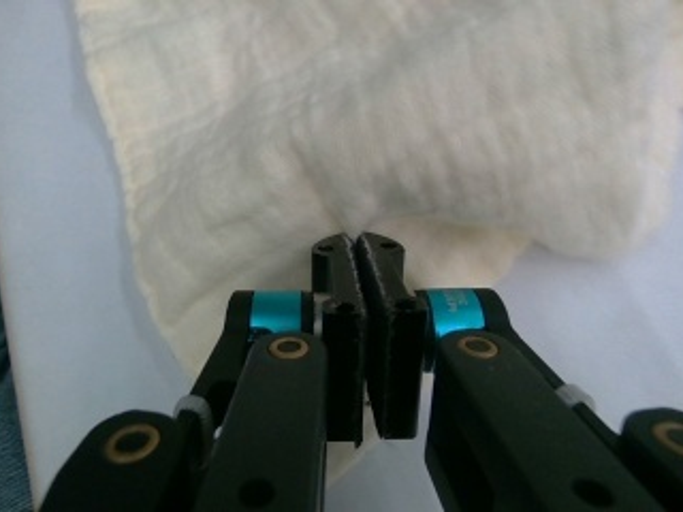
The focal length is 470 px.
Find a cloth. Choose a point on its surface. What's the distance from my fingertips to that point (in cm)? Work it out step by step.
Where the fingertips would meet: pixel (341, 282), depth ≈ 11.2 cm
Cloth: pixel (457, 124), depth ≈ 11.7 cm
Forward = object depth - fingertip depth = 11.7 - 11.2 = 0.5 cm
Right of the fingertips ≈ 3.0 cm
Down from the fingertips ≈ -4.0 cm
Distance = √(forward² + right² + down²) = √(0.5² + 3.0² + (-4.0)²) = 5.0 cm
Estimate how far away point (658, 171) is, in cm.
12.0
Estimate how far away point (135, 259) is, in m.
0.121
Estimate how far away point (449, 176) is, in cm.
11.6
